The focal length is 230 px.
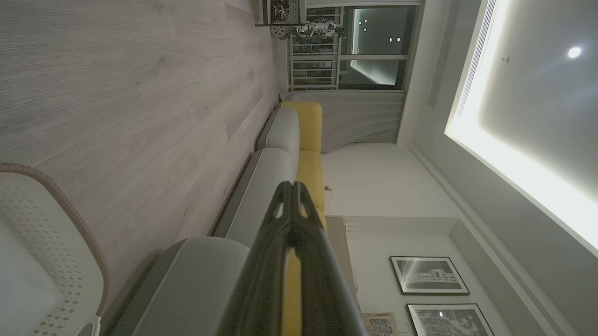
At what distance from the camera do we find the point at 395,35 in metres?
3.570

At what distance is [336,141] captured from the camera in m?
3.785

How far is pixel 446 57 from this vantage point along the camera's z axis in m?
3.350

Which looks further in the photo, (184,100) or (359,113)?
(359,113)

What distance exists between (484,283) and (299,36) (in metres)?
3.439

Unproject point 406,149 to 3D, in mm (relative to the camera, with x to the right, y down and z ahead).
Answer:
(1902, -190, 3976)

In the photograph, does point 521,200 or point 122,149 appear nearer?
point 122,149

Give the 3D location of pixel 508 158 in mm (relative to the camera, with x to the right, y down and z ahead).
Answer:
(2306, -9, 2408)

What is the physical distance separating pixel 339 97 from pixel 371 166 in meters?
1.211

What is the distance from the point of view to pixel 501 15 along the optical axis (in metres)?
2.504

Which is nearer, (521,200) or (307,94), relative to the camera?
(521,200)

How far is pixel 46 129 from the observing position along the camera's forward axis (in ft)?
1.331

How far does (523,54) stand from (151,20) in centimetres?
333.4

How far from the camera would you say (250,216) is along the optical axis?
1161 mm

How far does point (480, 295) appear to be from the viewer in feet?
6.596

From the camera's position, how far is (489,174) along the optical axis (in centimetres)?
253.9

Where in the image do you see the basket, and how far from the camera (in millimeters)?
(51,224), 322 millimeters

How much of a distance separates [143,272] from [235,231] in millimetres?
435
